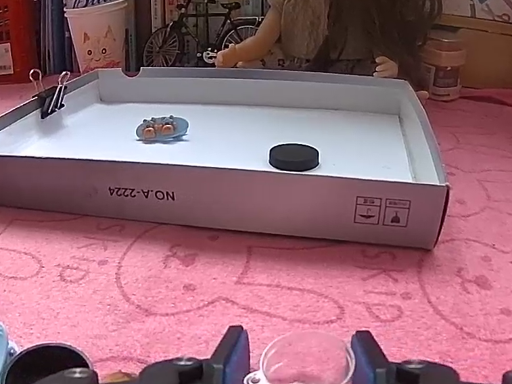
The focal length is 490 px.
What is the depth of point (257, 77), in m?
0.432
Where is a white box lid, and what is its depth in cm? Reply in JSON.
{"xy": [200, 202], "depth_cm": 24.2}
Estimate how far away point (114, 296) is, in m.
0.199
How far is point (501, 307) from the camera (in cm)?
20.3
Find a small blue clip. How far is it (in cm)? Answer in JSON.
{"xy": [163, 128], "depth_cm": 34.8}
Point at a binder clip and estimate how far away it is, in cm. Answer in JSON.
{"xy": [52, 97], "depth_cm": 36.4}
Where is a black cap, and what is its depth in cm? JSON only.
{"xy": [293, 158], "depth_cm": 32.2}
